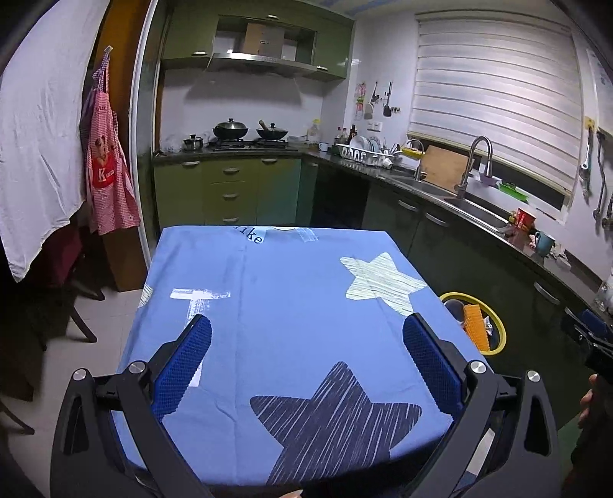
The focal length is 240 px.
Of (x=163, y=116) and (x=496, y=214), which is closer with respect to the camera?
(x=496, y=214)

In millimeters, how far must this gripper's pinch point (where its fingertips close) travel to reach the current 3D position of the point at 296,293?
308

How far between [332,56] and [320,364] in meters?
2.428

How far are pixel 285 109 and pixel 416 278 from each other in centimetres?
224.8

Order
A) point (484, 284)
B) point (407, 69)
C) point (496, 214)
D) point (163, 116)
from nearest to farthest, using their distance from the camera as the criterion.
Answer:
point (484, 284) → point (496, 214) → point (407, 69) → point (163, 116)

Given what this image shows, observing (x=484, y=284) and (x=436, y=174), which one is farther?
(x=436, y=174)

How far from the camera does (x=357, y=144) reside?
1.801m

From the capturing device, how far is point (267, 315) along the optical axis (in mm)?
377

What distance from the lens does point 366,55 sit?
5.298ft

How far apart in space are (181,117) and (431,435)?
2441 mm

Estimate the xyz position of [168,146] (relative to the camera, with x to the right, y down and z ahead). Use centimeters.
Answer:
(-110.5, -86.3, 156.0)

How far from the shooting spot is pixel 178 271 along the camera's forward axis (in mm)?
443

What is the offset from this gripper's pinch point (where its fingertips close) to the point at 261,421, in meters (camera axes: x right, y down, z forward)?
(-0.049, 0.161, 0.089)

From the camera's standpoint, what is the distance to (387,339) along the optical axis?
35.4cm

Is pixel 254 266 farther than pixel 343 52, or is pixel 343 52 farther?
pixel 343 52

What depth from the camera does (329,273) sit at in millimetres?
503

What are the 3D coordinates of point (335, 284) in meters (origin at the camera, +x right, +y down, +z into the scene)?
(0.062, 0.064, 0.469)

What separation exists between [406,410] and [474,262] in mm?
817

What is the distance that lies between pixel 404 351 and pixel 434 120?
1.731 m

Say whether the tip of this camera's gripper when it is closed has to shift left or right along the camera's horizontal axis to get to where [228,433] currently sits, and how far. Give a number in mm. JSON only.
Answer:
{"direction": "left", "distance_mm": 84}

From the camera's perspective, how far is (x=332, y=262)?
0.542 metres

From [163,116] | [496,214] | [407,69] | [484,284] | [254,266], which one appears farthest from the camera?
[163,116]

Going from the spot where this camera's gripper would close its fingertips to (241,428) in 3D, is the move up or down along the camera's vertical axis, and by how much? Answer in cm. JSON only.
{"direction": "down", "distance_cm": 16.6}

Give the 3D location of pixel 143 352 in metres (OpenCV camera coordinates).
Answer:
(-0.235, 0.147, 0.264)

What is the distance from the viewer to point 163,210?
1.597 m

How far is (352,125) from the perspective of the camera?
1.951 metres

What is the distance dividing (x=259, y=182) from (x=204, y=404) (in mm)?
1824
